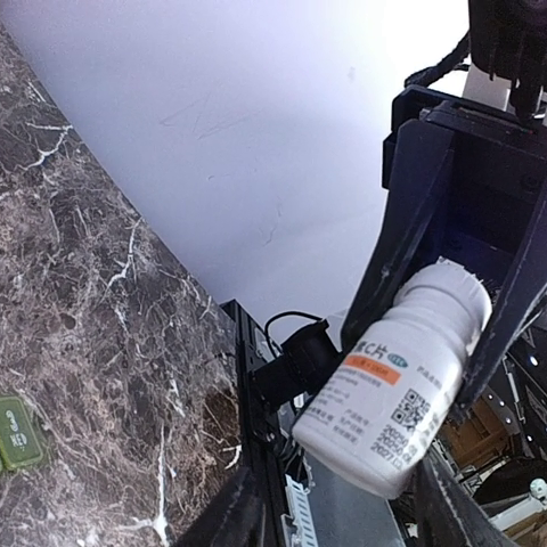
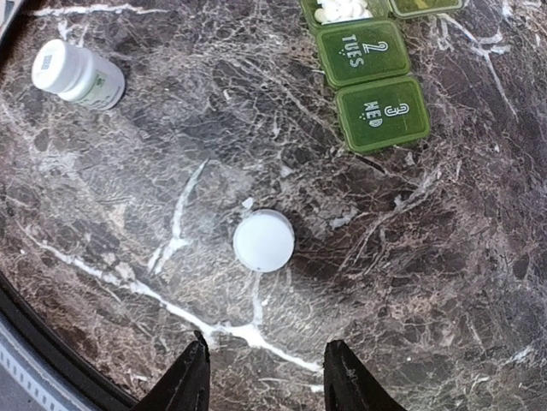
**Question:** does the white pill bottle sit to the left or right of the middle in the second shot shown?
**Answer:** left

